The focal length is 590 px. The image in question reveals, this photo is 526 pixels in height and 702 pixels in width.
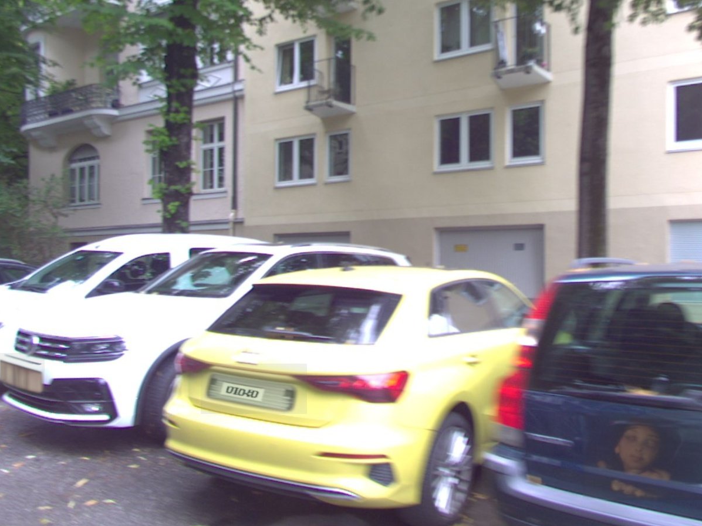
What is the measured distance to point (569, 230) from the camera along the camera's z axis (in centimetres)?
1253

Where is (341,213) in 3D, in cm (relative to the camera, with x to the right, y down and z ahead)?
(-24, -132, 1633)

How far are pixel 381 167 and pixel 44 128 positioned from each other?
1590 centimetres

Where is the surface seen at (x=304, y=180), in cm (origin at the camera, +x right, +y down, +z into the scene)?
(-156, -273, 2023)

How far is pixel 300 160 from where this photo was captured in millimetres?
17438

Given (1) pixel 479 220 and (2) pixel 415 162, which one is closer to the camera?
(1) pixel 479 220

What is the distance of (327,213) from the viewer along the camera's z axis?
16616 millimetres

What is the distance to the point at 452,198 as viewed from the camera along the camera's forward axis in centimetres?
1426

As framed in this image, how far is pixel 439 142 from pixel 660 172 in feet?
17.4

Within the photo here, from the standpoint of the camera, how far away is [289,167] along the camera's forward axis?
64.8ft

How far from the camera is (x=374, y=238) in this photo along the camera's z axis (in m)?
15.7

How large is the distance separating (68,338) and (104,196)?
66.7 ft

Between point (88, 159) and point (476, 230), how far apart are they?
17.5 metres

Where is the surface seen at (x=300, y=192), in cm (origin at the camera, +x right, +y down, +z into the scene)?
(-143, -199, 1724)

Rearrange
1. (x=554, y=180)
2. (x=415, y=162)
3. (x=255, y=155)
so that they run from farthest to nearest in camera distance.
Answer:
(x=255, y=155) > (x=415, y=162) > (x=554, y=180)

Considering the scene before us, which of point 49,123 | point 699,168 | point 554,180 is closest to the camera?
point 699,168

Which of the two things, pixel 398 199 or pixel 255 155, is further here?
pixel 255 155

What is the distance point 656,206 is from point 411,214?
5886 mm

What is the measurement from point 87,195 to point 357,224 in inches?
534

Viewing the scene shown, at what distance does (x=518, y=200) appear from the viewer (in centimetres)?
1325

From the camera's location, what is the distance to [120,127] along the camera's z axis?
2270cm

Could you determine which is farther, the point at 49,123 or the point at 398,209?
the point at 49,123

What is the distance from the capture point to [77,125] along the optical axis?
2384cm
